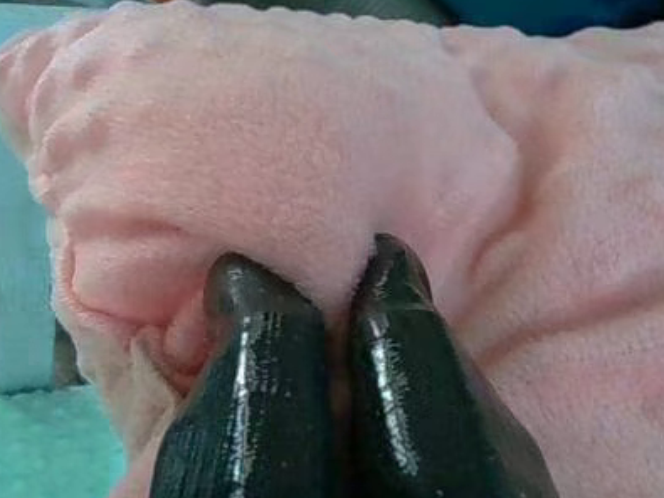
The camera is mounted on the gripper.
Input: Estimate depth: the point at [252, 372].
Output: About 6.8 centimeters
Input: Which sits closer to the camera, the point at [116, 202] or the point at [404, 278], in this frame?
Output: The point at [404, 278]
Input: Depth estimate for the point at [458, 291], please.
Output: About 11.3 centimeters
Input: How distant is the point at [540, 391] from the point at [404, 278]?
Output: About 3.1 centimeters
